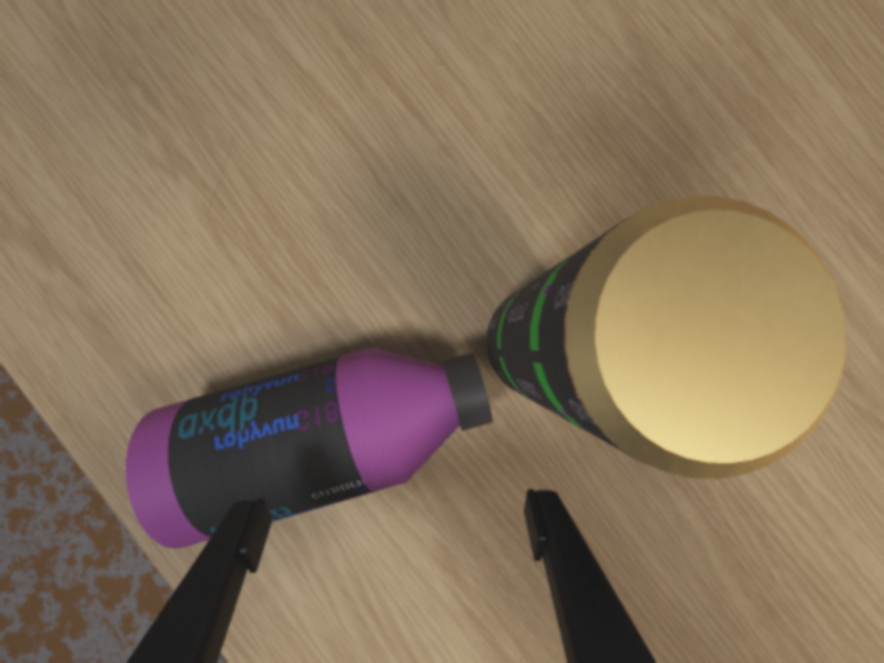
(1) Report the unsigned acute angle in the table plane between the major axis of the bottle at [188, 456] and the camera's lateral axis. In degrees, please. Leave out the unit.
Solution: 16
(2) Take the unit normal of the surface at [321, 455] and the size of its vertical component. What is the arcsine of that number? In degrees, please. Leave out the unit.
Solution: 81
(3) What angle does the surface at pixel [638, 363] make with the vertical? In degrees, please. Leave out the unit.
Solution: 90
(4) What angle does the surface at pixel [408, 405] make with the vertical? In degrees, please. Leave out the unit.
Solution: 58
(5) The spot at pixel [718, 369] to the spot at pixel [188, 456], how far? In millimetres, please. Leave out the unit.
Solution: 160
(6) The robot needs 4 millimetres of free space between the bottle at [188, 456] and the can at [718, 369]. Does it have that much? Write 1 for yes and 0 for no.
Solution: 1
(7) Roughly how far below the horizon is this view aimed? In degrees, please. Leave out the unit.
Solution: 88
